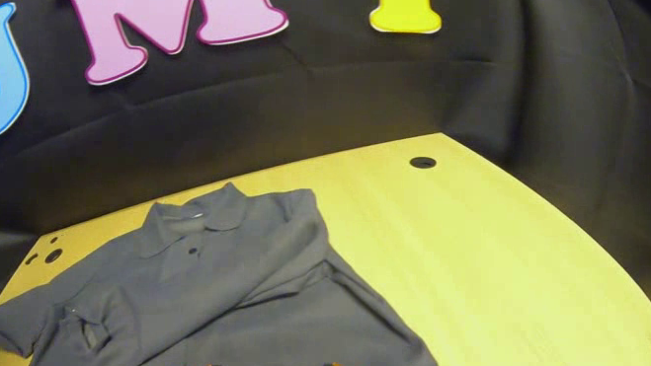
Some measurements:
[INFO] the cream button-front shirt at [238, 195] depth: no cream button-front shirt in this image
[INFO] farther one between the spot at pixel [5, 225] and the yellow wooden table at [517, 267]: the spot at pixel [5, 225]
